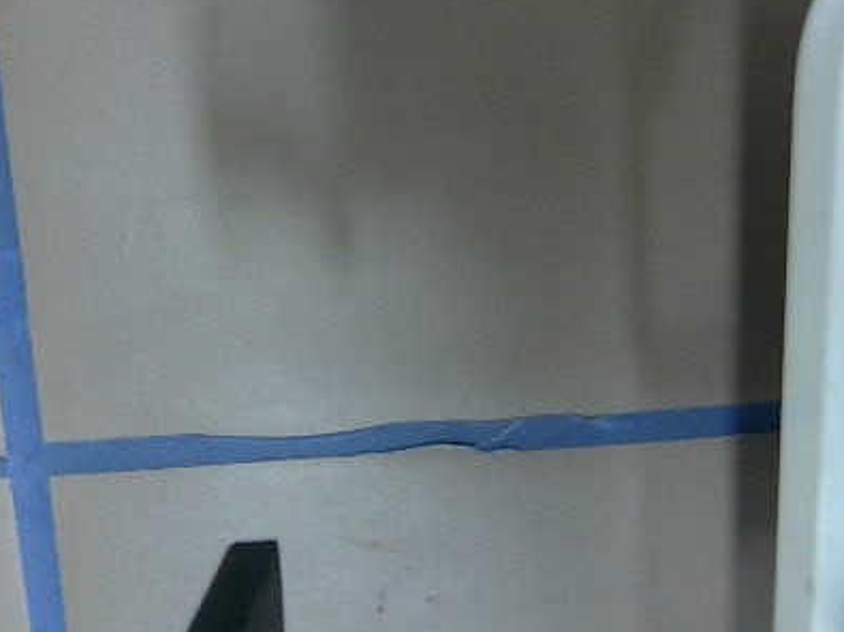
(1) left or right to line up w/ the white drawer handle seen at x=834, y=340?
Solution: The white drawer handle seen at x=834, y=340 lies to the gripper's right.
